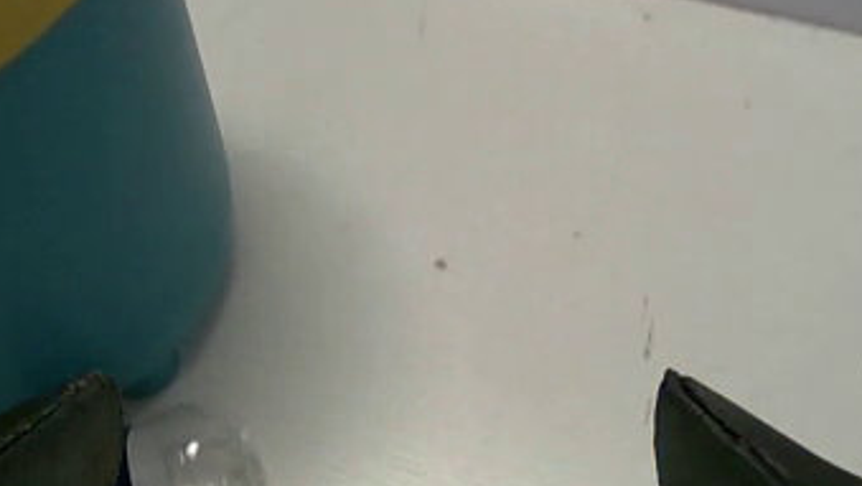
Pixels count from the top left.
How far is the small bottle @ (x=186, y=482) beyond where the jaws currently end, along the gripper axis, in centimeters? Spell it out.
twelve centimetres
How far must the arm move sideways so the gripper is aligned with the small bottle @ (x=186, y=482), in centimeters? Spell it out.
nine centimetres to the left
